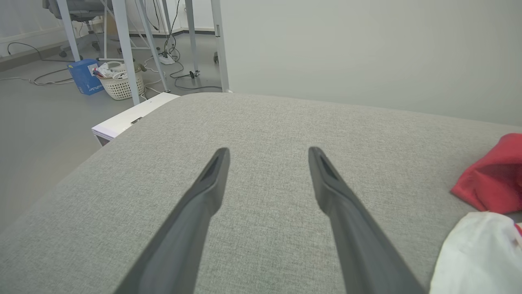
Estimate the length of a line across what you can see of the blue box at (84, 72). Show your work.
Actual size ~ 21.0 cm
Endpoints: (81, 60), (91, 94)
Size in pixels = sqrt((91 - 81)**2 + (94 - 60)**2) = 35 px
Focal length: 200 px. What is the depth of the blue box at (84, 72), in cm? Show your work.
Depth = focal length * actual size / size in pixels = 200 * 21.0 / 35 = 120.0 cm
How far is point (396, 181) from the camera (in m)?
0.222
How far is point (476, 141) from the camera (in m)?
0.282
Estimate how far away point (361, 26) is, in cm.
49.2
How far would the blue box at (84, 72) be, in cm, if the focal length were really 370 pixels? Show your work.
Depth = focal length * actual size / size in pixels = 370 * 21.0 / 35 = 222.0 cm
